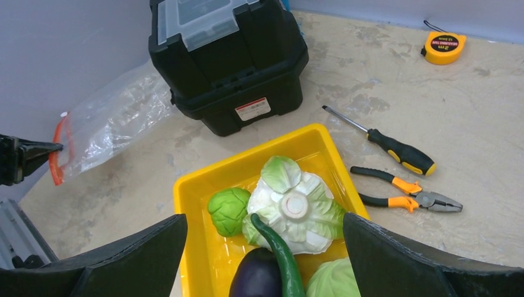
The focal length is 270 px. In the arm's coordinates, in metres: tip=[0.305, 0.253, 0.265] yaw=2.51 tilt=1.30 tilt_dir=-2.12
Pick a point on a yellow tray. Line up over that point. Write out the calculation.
Yellow tray: pixel (213, 252)
Spot straight below the gripper: (313, 269)
Gap right in the picture ≈ -0.156 m
Gap up in the picture ≈ 0.041 m
Picture right, in the arm's axes = (cos(yaw), sin(yaw)) = (cos(2.51), sin(2.51)) = (-0.807, 0.590)
Picture up, in the arm's axes = (-sin(yaw), cos(yaw)) = (-0.590, -0.807)
Move = gap right × picture right + gap up × picture up = -0.156 × (-0.807, 0.590) + 0.041 × (-0.590, -0.807) = (0.102, -0.125) m
New position = tip + move = (0.305, 0.253) + (0.102, -0.125) = (0.407, 0.128) m
Distance to move = √(0.102² + (-0.125)²) = 0.161 m
Lined up to begin with (within 0.02 m)? 0.161 ≥ 0.02, so no
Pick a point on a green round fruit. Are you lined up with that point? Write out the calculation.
Green round fruit: pixel (228, 201)
Spot straight below the gripper: (313, 269)
Gap right in the picture ≈ -0.106 m
Gap up in the picture ≈ 0.090 m
Picture right, in the arm's axes = (cos(yaw), sin(yaw)) = (cos(2.51), sin(2.51)) = (-0.807, 0.590)
Picture up, in the arm's axes = (-sin(yaw), cos(yaw)) = (-0.590, -0.807)
Move = gap right × picture right + gap up × picture up = -0.106 × (-0.807, 0.590) + 0.090 × (-0.590, -0.807) = (0.032, -0.135) m
New position = tip + move = (0.305, 0.253) + (0.032, -0.135) = (0.337, 0.118) m
Distance to move = √(0.032² + (-0.135)²) = 0.139 m
Lined up (within 0.02 m)? 0.139 ≥ 0.02, so no
